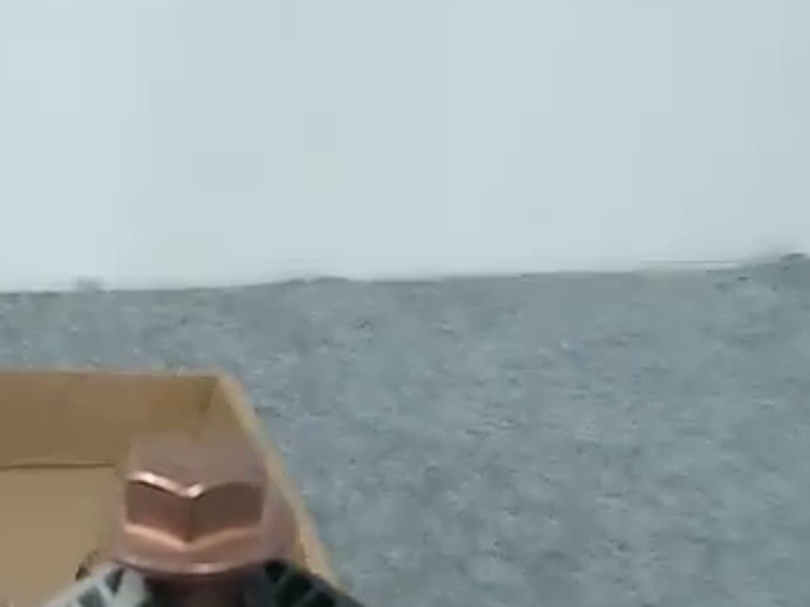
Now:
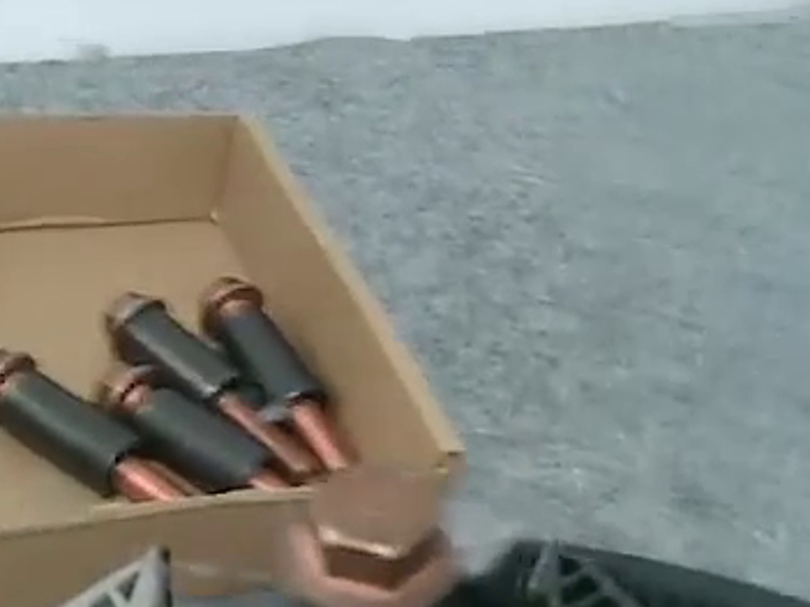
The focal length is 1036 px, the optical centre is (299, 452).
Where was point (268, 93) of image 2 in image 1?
[248, 332]
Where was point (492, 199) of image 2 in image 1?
[447, 446]
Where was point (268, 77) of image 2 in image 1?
[246, 315]
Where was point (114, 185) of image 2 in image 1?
[97, 431]
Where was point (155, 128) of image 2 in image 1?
[140, 384]
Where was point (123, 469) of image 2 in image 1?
out of view
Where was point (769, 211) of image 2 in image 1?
[701, 467]
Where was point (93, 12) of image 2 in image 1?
[89, 253]
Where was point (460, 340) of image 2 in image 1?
[412, 593]
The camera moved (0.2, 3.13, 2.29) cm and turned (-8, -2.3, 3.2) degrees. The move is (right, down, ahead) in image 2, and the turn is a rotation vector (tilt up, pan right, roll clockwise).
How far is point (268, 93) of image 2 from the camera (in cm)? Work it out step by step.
Match in image 1: (248, 332)
Lens distortion: small
With the camera's turn undone = (248, 332) rotated by (8, 2.3, -3.2) degrees = (278, 184)
Parallax in y = 184 - 93 = 91 px
Pixels from centre = 184 - 452 = -268 px
Depth = (focal length * move down - pixels from centre * move ahead) / parallax = (1036 * 3.13 - (-268) * 2.29) / 91 = (3242.68 - (-613.72)) / 91 = 3856.4 / 91 = 42.4 cm
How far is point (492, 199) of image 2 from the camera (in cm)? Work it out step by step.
Match in image 1: (447, 446)
Lens distortion: small
With the camera's turn undone = (447, 446) rotated by (8, 2.3, -3.2) degrees = (487, 290)
Parallax in y = 290 - 199 = 91 px
Pixels from centre = 290 - 452 = -162 px
Depth = (focal length * move down - pixels from centre * move ahead) / parallax = (1036 * 3.13 - (-162) * 2.29) / 91 = (3242.68 - (-370.98)) / 91 = 3613.66 / 91 = 39.7 cm
